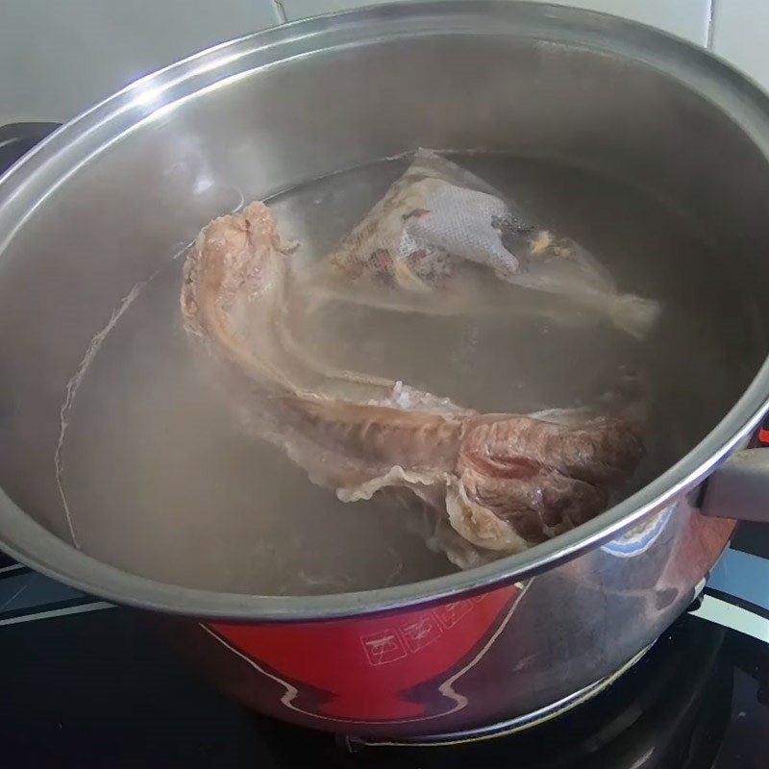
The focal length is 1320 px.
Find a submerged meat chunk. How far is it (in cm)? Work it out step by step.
Position in the image: (396, 418)
Edge pixels: (185, 291), (581, 522)
Apparent size = sqrt((581 - 185)^2 + (522 - 291)^2) = 458 px
Physical size ≈ 16.0 cm
Depth = focal length * physical size / apparent size = 1320 * 16.0 / 458 = 46.1 cm
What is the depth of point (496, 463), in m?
0.441
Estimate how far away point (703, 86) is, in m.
0.487
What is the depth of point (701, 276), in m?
0.533
